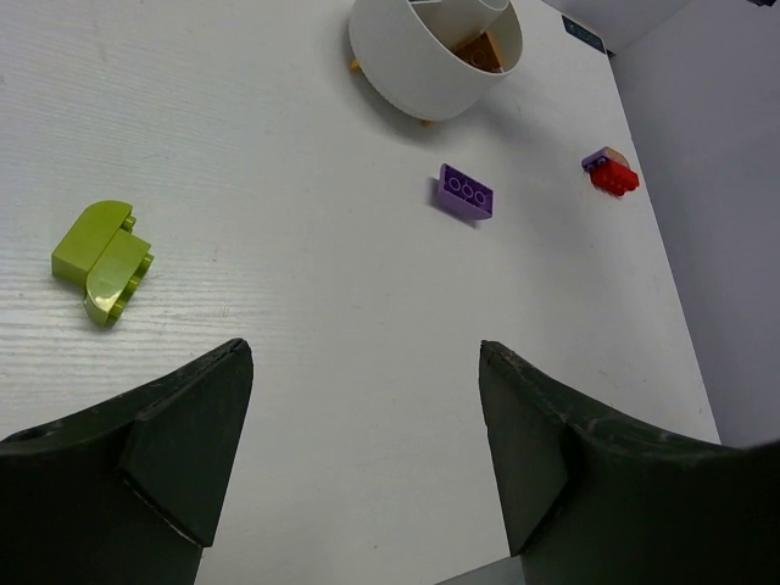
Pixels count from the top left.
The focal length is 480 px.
If you numbered the yellow-green lego at x=99, y=256 and the purple lego at x=467, y=198 from left to right, which would get number 1: the purple lego at x=467, y=198 or the yellow-green lego at x=99, y=256? -> the yellow-green lego
Suppose the camera were aimed squarely at the purple lego at x=467, y=198. Which way, left or right, should it pan to center the yellow-green lego at x=99, y=256? -> left
